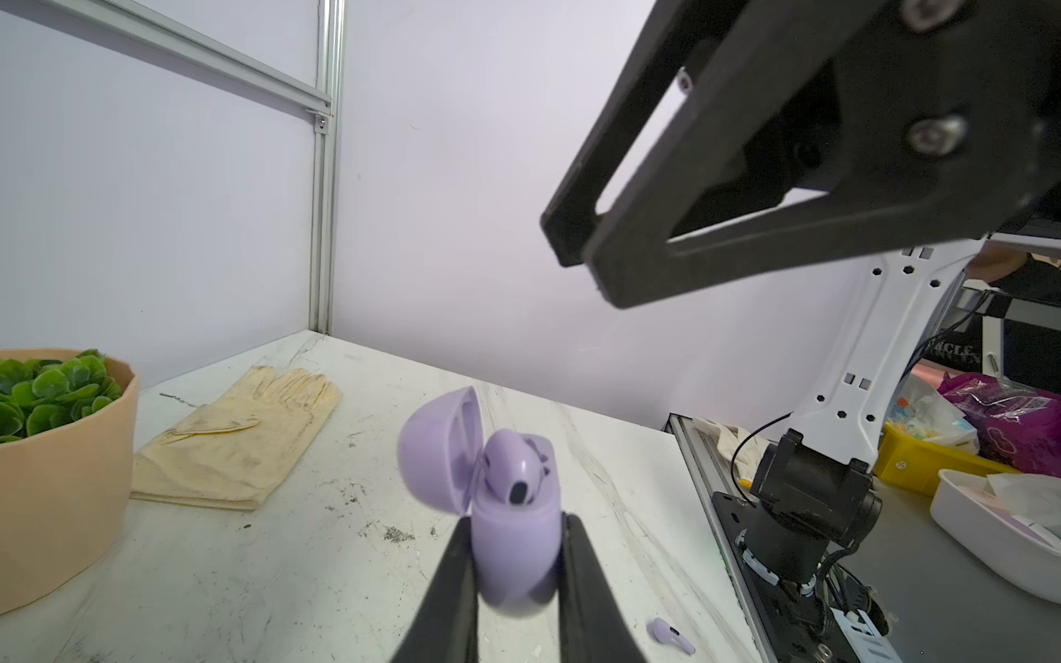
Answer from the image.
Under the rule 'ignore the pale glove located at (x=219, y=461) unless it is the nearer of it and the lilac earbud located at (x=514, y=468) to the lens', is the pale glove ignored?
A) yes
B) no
A)
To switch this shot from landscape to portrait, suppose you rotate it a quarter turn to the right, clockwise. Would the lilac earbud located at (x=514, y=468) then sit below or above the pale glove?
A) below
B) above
A)
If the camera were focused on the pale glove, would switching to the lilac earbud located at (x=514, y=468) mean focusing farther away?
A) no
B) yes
A)
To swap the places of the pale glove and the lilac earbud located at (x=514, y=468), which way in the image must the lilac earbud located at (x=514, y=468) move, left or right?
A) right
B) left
B)
